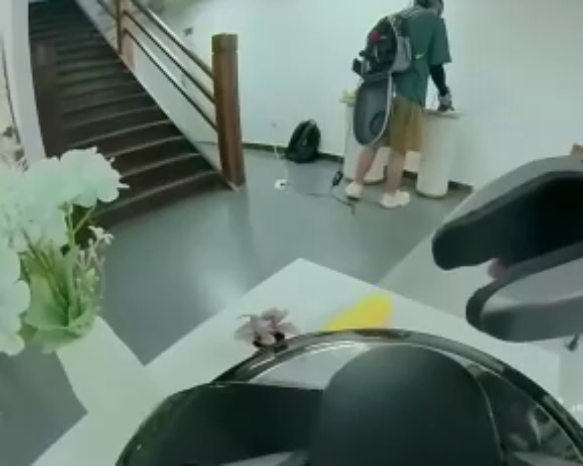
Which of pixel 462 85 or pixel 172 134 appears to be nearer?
pixel 462 85

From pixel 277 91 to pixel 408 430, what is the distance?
424.0 cm

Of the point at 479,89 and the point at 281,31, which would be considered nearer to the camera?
the point at 479,89

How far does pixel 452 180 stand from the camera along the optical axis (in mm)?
2768

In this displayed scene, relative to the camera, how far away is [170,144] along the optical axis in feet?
9.940

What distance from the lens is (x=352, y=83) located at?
126.19 inches

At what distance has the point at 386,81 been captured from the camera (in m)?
2.063

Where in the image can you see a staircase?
(124,103)

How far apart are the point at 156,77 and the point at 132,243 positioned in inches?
99.12

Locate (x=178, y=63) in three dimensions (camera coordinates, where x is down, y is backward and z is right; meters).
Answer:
(-1.654, -3.050, -1.163)

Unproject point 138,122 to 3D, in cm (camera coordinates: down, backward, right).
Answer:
(-109.4, -308.8, -151.7)

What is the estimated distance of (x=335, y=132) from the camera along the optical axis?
11.606 feet

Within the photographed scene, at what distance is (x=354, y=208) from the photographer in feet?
7.714

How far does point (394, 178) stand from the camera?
2.316m

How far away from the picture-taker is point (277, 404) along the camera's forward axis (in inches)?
4.91

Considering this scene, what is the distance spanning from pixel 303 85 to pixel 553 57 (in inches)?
102.50

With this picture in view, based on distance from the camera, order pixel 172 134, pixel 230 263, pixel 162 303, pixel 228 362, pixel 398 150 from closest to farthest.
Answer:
pixel 228 362 → pixel 162 303 → pixel 230 263 → pixel 398 150 → pixel 172 134

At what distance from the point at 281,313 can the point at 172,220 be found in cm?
212.5
